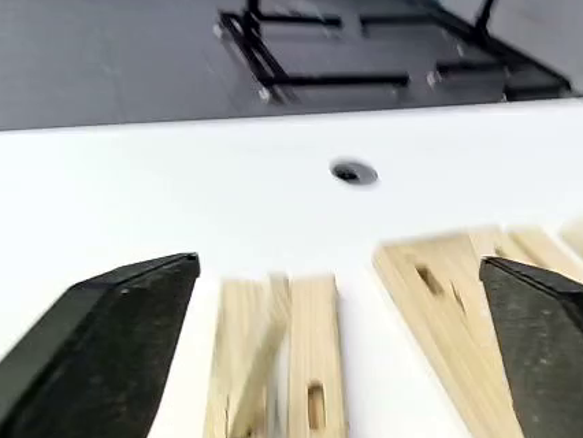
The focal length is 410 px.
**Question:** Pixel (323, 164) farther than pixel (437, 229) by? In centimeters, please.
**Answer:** Approximately 6.5 centimeters.

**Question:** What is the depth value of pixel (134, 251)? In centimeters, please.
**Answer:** Approximately 36.6 centimeters.

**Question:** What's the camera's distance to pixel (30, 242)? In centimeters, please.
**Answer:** Approximately 36.4 centimeters.

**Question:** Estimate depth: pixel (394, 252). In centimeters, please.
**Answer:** Approximately 35.2 centimeters.

